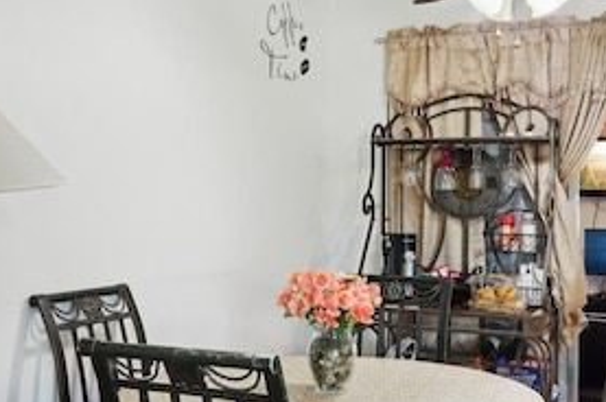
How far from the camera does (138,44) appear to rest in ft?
10.3

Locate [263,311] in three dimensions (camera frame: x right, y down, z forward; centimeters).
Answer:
(-18, 50, 394)

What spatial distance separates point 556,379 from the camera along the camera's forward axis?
3.92 metres

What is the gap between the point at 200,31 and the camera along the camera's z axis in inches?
137

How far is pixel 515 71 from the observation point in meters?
4.12

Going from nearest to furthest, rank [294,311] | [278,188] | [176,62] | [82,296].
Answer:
1. [294,311]
2. [82,296]
3. [176,62]
4. [278,188]

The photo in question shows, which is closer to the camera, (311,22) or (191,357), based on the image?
(191,357)

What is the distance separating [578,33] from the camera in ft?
13.1

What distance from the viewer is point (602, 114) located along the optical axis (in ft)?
12.9

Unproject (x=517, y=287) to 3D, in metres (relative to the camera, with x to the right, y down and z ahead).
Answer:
(1.03, 0.42, 4.11)

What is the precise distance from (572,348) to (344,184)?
4.61 feet

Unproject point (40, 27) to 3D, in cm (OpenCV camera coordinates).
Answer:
(-80, -53, 270)

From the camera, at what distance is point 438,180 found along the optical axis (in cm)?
428

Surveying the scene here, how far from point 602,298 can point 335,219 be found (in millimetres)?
2298

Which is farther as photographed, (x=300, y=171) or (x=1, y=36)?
(x=300, y=171)

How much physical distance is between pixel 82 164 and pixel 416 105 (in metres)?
1.98

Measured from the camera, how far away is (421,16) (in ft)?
14.3

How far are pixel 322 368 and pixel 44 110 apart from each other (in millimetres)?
1179

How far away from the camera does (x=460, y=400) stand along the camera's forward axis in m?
2.31

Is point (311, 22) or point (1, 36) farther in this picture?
point (311, 22)

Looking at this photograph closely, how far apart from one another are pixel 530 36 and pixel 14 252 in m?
2.63

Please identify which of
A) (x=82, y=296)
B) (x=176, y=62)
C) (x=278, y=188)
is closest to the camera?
(x=82, y=296)

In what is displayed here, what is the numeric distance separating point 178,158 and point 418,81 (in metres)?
1.51
